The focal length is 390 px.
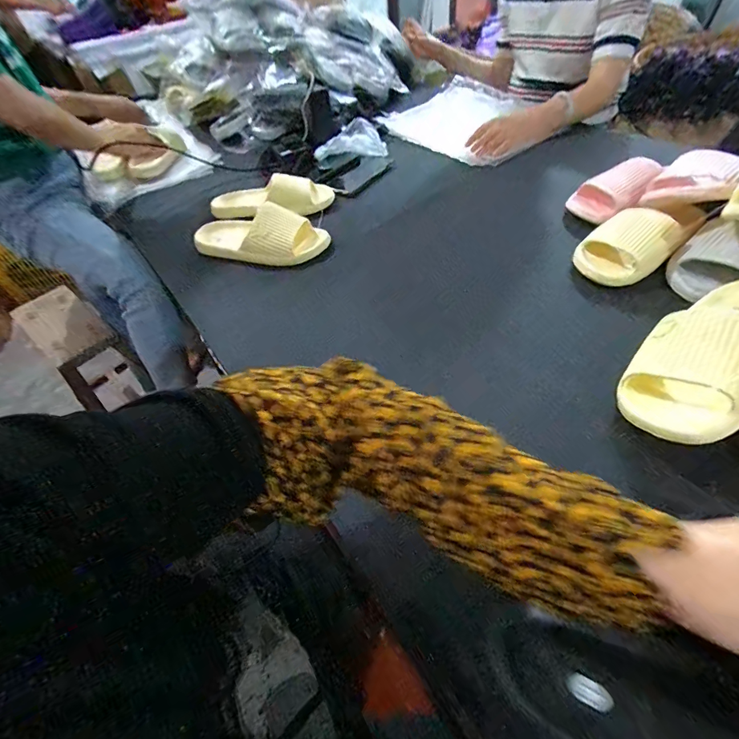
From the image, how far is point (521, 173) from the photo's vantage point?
801 mm

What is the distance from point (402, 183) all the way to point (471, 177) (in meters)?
0.141

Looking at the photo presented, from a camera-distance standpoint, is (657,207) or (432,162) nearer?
(657,207)

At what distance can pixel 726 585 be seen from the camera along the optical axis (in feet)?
0.597

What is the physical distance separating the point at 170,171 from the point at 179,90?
1.405 ft

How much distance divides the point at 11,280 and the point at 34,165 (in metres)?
1.576

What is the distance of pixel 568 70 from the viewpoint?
1.065 meters

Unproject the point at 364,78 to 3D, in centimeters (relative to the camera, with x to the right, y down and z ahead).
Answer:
(-1.5, -78.3, 103.7)

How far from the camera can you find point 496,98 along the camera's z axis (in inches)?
40.47

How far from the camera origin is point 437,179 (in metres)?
0.780

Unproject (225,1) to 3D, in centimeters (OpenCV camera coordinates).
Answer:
(-43.7, -111.6, 116.9)

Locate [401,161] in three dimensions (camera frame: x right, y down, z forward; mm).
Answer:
(73, -479, 887)

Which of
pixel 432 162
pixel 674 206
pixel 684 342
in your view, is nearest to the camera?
pixel 684 342

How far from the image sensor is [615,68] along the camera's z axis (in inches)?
34.98

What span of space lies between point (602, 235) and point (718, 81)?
6.234ft

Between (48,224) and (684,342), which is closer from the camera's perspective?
(684,342)

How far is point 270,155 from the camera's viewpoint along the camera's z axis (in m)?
1.023

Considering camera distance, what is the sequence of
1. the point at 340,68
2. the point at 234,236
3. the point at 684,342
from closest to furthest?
the point at 684,342 → the point at 234,236 → the point at 340,68

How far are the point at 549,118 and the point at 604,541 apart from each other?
102.1 cm

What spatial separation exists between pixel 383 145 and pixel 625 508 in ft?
3.078

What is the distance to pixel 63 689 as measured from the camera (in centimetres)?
21.5

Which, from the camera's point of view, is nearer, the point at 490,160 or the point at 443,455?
the point at 443,455

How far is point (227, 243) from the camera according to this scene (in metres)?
0.743
